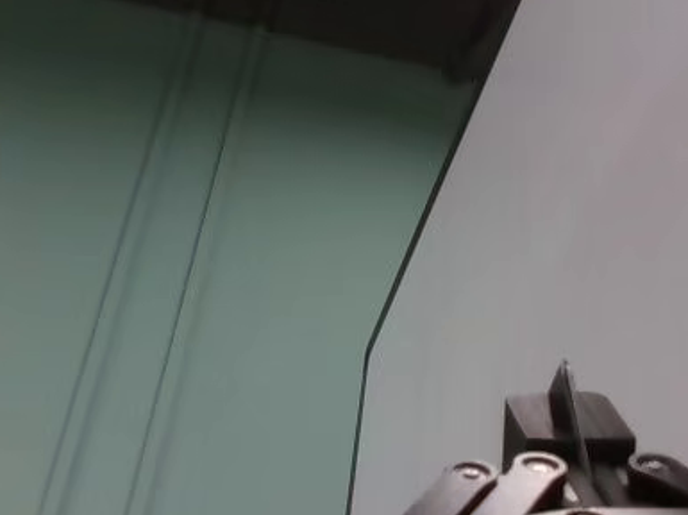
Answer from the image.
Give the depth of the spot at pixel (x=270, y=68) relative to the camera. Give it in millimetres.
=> 2208 millimetres
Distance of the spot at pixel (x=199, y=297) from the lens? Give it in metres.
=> 1.874 metres
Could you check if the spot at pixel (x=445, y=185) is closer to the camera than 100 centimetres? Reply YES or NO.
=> YES
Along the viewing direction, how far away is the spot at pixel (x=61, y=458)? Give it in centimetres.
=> 167.1 centimetres
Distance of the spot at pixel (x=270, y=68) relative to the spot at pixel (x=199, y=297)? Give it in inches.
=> 22.7 inches
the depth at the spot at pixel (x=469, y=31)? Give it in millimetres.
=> 2338 millimetres
